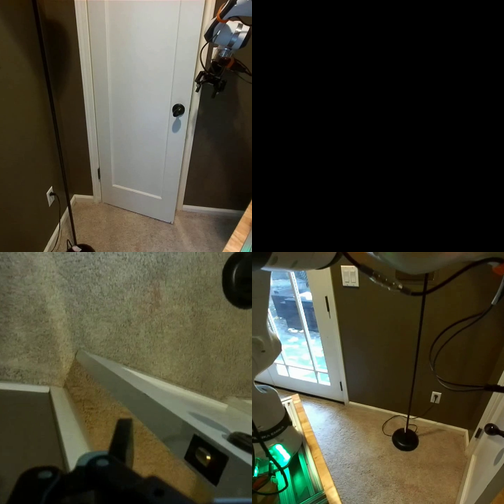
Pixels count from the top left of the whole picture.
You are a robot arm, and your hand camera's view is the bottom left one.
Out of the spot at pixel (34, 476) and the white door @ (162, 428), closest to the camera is the spot at pixel (34, 476).
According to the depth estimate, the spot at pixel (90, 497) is eleven centimetres from the camera.
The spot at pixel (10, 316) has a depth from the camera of one hundred five centimetres.
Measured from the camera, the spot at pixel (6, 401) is ninety-one centimetres away.
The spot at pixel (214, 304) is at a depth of one hundred twenty-two centimetres.
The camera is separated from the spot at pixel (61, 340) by one hundred ten centimetres.
